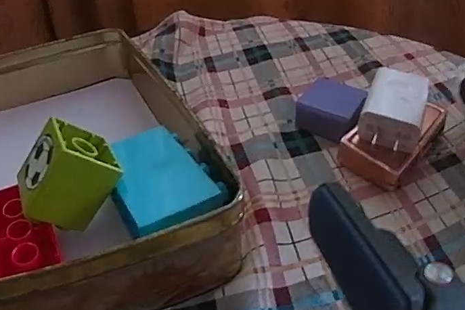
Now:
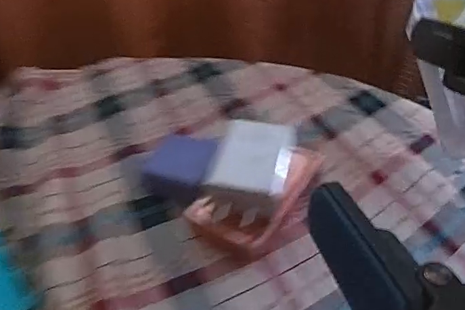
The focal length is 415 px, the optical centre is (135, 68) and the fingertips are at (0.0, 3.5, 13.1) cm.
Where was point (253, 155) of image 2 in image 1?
[400, 97]
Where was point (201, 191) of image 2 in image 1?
[357, 121]
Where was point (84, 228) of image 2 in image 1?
[239, 151]
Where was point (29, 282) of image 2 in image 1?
[218, 173]
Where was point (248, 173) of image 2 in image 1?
[398, 110]
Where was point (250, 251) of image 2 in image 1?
[391, 180]
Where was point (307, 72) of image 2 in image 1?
[431, 48]
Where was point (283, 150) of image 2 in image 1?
[424, 97]
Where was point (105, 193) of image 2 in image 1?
[258, 124]
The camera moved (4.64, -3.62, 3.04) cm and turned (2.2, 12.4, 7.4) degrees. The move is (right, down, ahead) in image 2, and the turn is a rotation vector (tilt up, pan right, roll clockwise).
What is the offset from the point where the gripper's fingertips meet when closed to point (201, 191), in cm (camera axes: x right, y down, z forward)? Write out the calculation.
Match in image 1: (357, 121)
Lens distortion: large, but it has little effect on this depth
Corrected for the turn = (357, 121) rotated by (-2.2, -12.4, -7.4) degrees = (258, 111)
Disparity in y = 111 - 191 = -80 px
Pixels from centre = 111 - 68 = 43 px
Depth = (focal length * move down - pixels from centre * move ahead) / disparity = (415 * (-3.62) - 43 * 3.04) / (-80) = (-1502.3 - 130.72) / (-80) = -1633.02 / (-80) = 20.4 cm
Right of the camera ~ 3.4 cm
Down from the camera ~ 6.3 cm
From the fingertips = (right, down, depth) - fingertips = (3.4, 6.3, 20.4) - (0.0, 3.5, 13.1) = (3.4, 2.8, 7.3) cm
Between the fingers? no
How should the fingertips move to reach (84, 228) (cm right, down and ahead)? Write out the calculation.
Match in image 1: (239, 151)
Lens distortion: too large to triangulate
Depth ~ 22.1 cm
Right of the camera ~ -2.9 cm
Down from the camera ~ 9.1 cm
From the fingertips = (right, down, depth) - fingertips = (-2.9, 9.1, 22.1) - (0.0, 3.5, 13.1) = (-2.9, 5.6, 9.0) cm
Between the fingers? no
